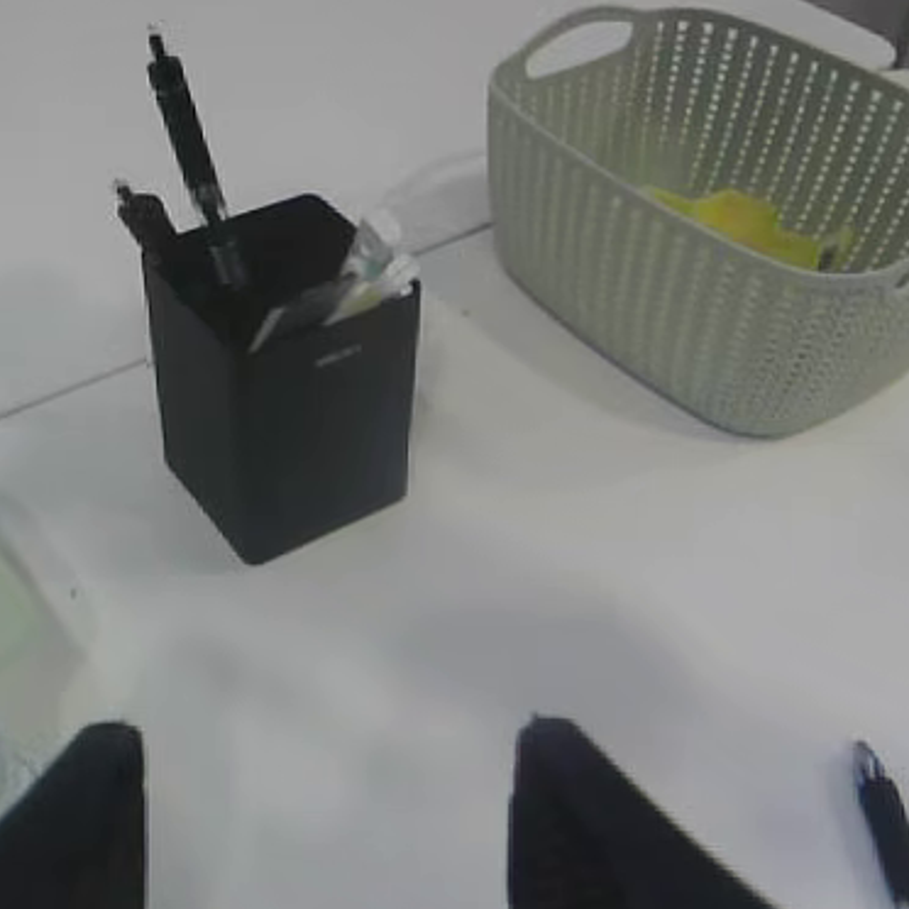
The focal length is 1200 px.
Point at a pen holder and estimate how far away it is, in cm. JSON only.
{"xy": [284, 433], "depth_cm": 42.0}
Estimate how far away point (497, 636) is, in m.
0.43
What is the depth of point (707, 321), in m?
0.47
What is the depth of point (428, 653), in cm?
42.9
